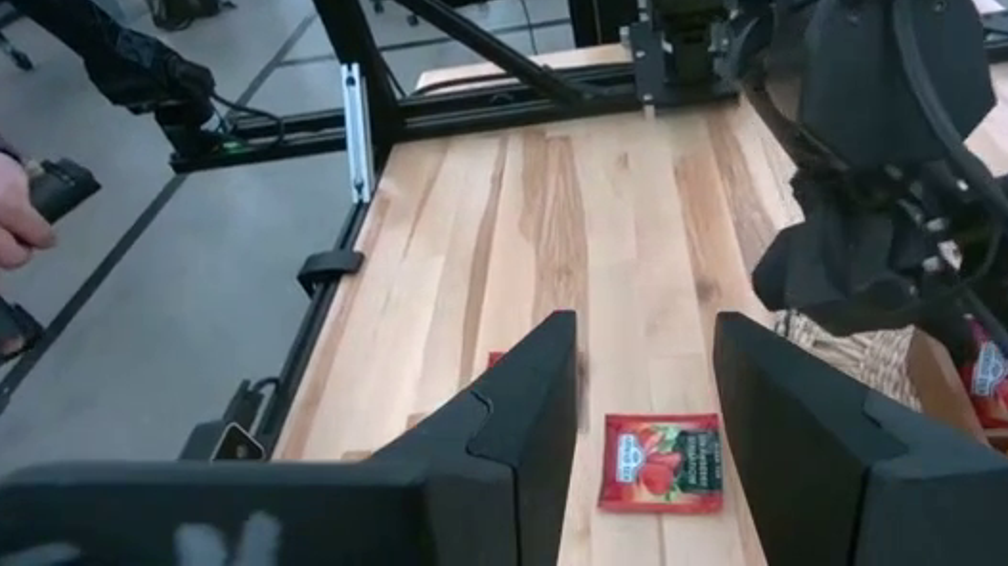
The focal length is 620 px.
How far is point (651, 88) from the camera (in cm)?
70.5
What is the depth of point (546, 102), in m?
0.733
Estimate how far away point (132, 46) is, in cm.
65.8
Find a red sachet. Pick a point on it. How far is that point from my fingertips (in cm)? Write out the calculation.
Where the fingertips would meet: at (646, 330), depth ≈ 10.9 cm
Red sachet: at (658, 448), depth ≈ 39.9 cm
Ahead = object depth − fingertip depth = 39.9 − 10.9 = 29.0 cm
Right of the fingertips ≈ 3.6 cm
Down from the fingertips ≈ 12.5 cm
Straight-line distance = √(ahead² + right² + down²) = √(29.0² + 3.6² + 12.5²) = 31.8 cm
